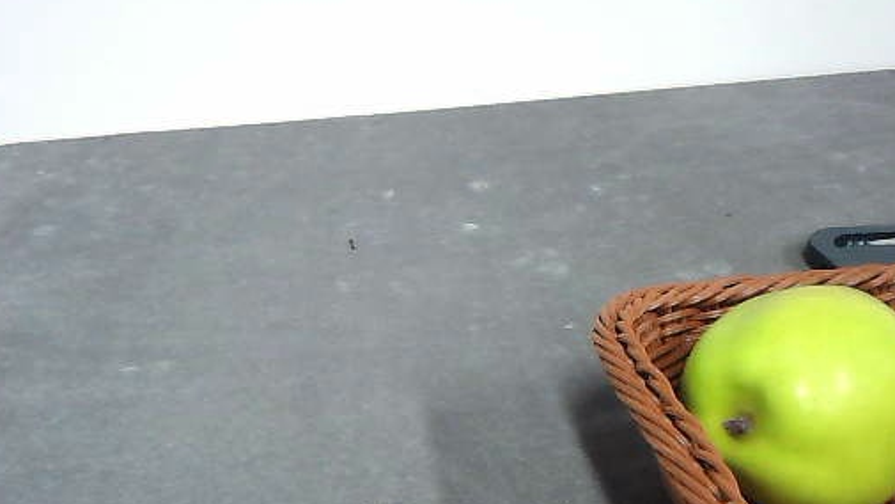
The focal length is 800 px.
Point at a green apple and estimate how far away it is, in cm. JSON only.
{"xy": [812, 389], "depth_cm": 23.0}
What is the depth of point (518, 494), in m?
0.308
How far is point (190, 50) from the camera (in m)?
0.674
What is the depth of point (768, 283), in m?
0.300
